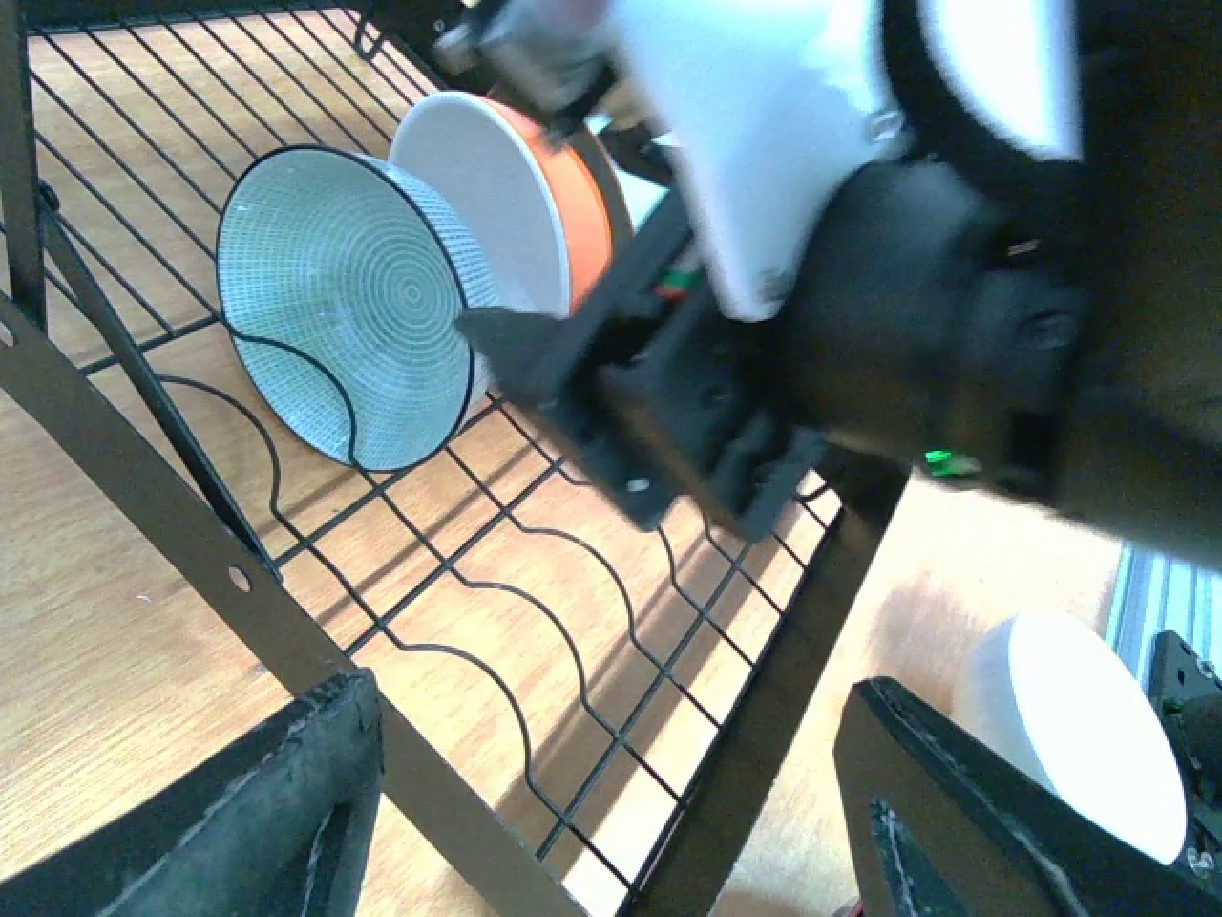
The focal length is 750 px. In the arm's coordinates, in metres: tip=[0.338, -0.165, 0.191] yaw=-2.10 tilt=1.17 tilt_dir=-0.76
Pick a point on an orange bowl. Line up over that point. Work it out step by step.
Orange bowl: pixel (575, 190)
Where the gripper would land: (315, 889)
Offset right in the picture: about 0.017 m
Offset up in the picture: about 0.215 m
Picture right, in the arm's axes = (cos(yaw), sin(yaw)) = (cos(-2.10), sin(-2.10)) = (-0.505, -0.863)
Picture up, in the arm's axes = (-sin(yaw), cos(yaw)) = (0.863, -0.505)
Move = offset right * picture right + offset up * picture up = 0.017 * (-0.505, -0.863) + 0.215 * (0.863, -0.505) = (0.177, -0.123) m
New position = tip + move = (0.338, -0.165) + (0.177, -0.123) = (0.515, -0.288) m
Length of the move = sqrt(0.177^2 + (-0.123)^2) = 0.216 m
Already lined up (within 0.02 m)? 0.216 >= 0.02, so no
